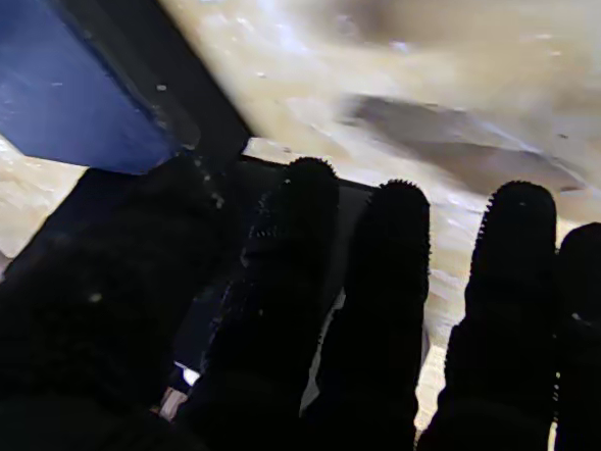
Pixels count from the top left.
Query: What depth would a depth sensor at the camera report for the point at column 208, row 22?
Result: 15.2 centimeters.
Query: Along the viewing direction, how far away is the point at column 111, row 46?
Result: 14.7 centimeters.
Query: Quick sanity check: the point at column 26, row 54 more than 10 centimeters out from the camera?
Result: Yes.
Query: What distance separates the point at column 208, row 22 from the point at column 370, row 398?
Result: 10.6 centimeters.
Query: If I'm looking through this camera, how far away is the point at column 184, row 94?
Result: 16.7 centimeters.
Query: Tell me the distance from the camera to the point at column 483, row 18.
Result: 10.8 centimeters.
